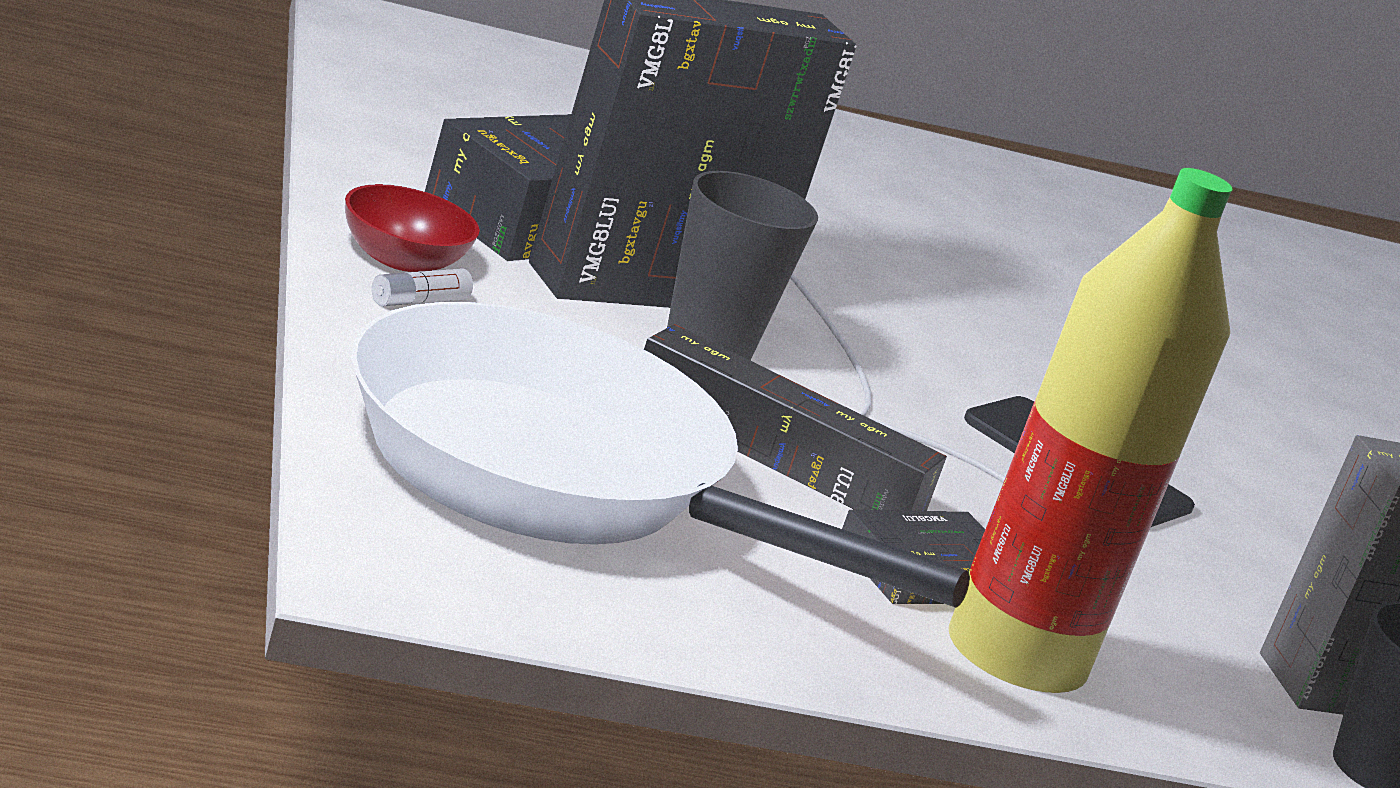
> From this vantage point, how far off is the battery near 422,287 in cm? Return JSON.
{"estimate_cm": 178}
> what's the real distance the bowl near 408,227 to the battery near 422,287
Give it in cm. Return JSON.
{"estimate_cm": 11}
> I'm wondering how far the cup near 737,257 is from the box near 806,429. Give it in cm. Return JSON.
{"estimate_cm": 15}
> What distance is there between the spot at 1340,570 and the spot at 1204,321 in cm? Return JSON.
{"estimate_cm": 23}
